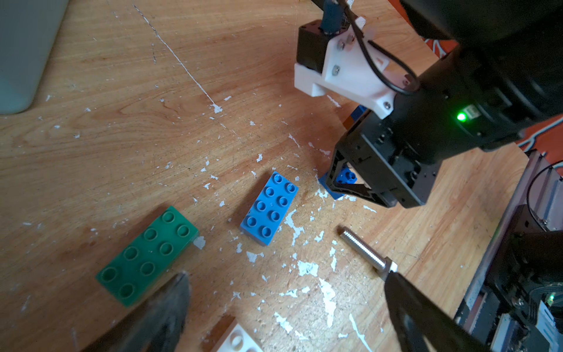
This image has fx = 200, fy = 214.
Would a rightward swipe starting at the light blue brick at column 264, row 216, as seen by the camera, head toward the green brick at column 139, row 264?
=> no
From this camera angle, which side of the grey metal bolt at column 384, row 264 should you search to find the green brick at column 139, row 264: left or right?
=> left
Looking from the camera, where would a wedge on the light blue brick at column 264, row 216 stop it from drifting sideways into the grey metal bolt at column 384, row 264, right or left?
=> right
